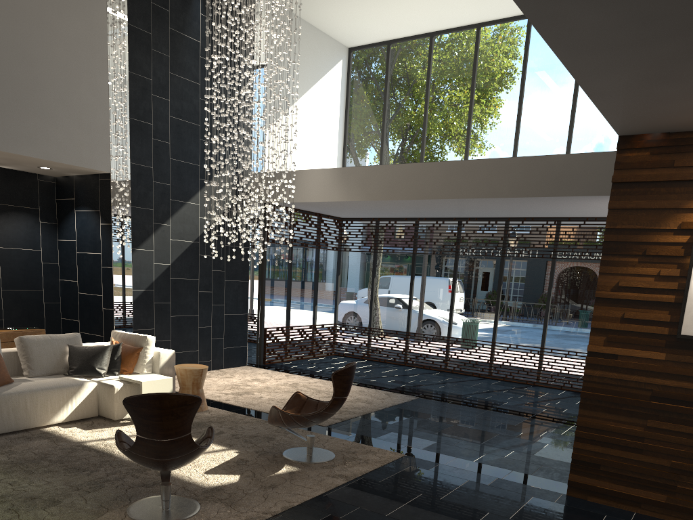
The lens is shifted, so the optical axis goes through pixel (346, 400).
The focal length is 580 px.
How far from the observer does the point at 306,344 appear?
11638 mm

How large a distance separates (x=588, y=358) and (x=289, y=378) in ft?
18.1

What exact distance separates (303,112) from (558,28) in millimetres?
8814

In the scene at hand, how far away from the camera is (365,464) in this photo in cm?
533

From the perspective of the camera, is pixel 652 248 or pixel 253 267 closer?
pixel 652 248

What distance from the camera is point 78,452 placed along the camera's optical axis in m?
5.17

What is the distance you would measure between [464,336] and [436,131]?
3713 mm

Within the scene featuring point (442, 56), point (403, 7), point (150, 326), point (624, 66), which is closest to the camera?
point (624, 66)

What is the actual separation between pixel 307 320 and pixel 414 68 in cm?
496

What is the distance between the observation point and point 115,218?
7759 millimetres

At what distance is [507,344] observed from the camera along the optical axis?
33.6ft

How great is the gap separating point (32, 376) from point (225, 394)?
7.89 ft

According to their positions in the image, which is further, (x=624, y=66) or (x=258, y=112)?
(x=258, y=112)

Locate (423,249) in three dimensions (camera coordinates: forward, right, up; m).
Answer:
(10.95, 1.45, 2.83)

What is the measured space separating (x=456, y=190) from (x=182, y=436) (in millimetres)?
5933

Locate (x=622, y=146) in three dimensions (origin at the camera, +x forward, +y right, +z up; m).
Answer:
(4.27, 2.02, 1.85)

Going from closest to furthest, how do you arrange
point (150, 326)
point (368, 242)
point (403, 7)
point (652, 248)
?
point (652, 248)
point (150, 326)
point (403, 7)
point (368, 242)

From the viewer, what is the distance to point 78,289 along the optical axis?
8.35m

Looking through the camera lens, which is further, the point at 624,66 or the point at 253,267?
the point at 253,267

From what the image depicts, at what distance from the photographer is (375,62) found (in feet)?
36.0

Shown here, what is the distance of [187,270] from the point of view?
29.2 ft

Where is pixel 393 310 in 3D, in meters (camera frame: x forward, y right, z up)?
(11.50, 0.93, 1.77)

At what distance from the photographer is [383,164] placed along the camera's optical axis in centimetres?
1117
